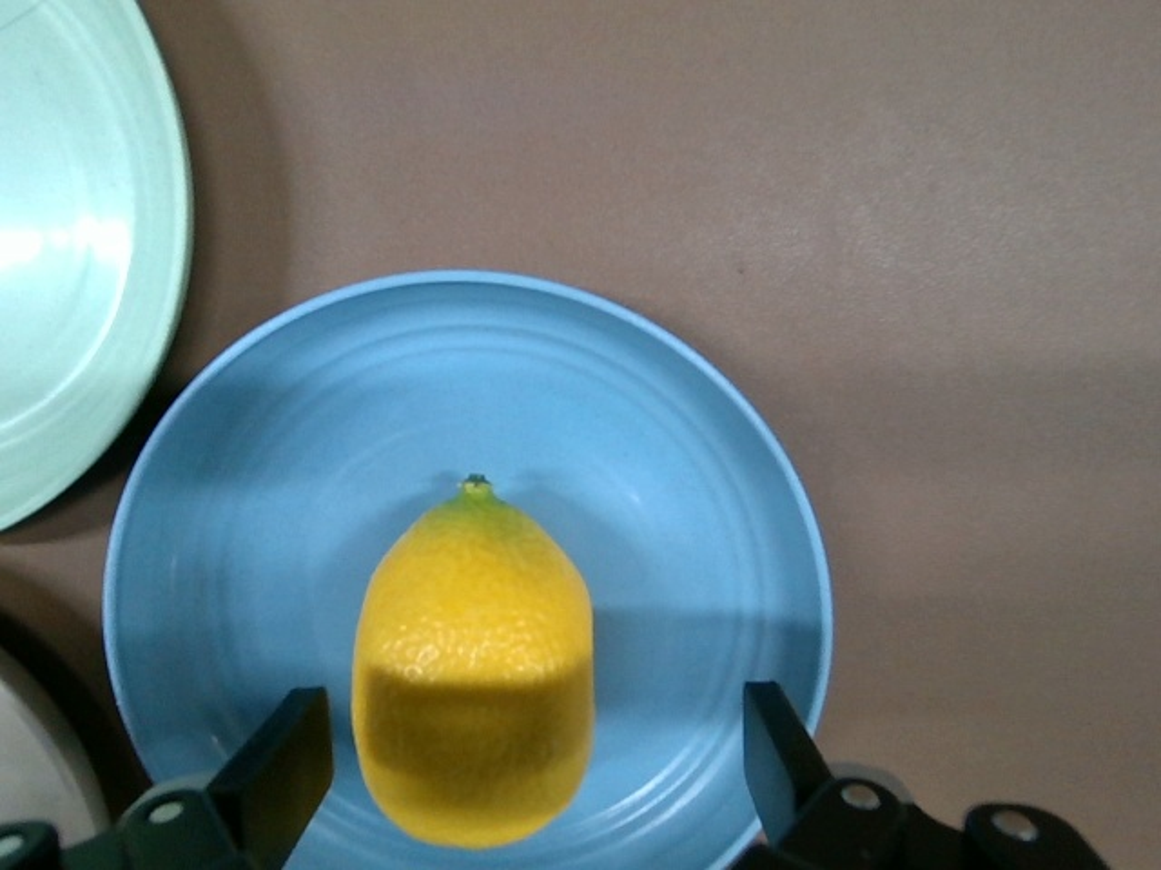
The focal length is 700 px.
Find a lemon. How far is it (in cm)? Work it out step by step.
Pixel: (476, 662)
Endpoints: (354, 663), (592, 663)
Size in pixels = 592 - 354 = 238 px
True size ≈ 5.5 cm
Distance from the camera = focal length × true size / size in pixels = 700 × 5.5 / 238 = 16.2 cm
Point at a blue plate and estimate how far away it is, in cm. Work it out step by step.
Pixel: (690, 472)
Endpoints: (106, 570), (828, 570)
Size in pixels = 828 - 106 = 722 px
True size ≈ 19.2 cm
Distance from the camera = focal length × true size / size in pixels = 700 × 19.2 / 722 = 18.6 cm
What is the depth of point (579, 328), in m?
0.183
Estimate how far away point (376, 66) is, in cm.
19.2
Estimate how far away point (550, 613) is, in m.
0.160
